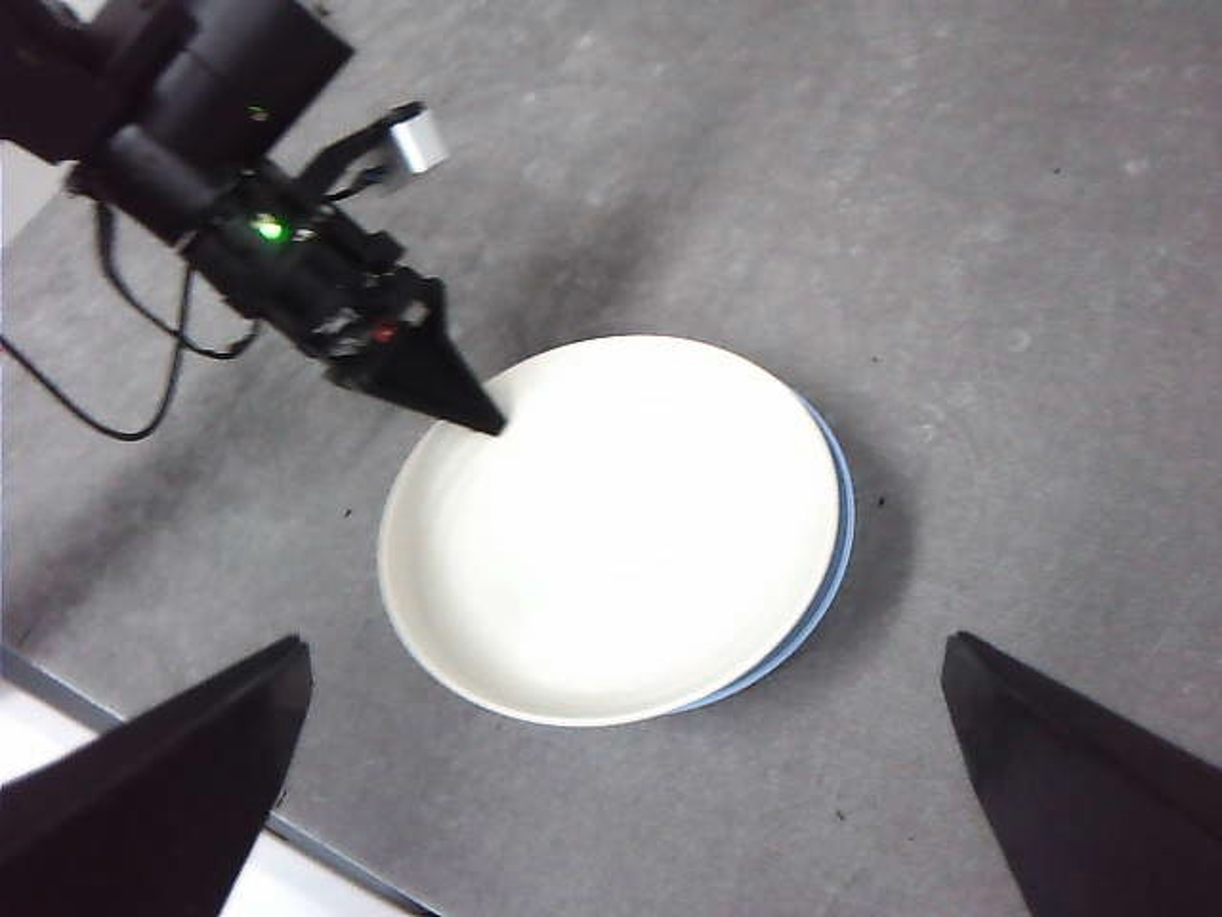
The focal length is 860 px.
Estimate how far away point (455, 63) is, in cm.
71.2
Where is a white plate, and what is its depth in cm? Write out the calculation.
Position in the image: (587, 568)
Edge pixels: (414, 655), (804, 407)
Apparent span = √((804 − 414)² + (655 − 407)²) = 462 px
Actual span ≈ 20.9 cm
Depth = focal length × actual span / apparent span = 860 × 20.9 / 462 = 38.9 cm
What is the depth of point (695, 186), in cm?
56.9
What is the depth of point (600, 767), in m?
0.392
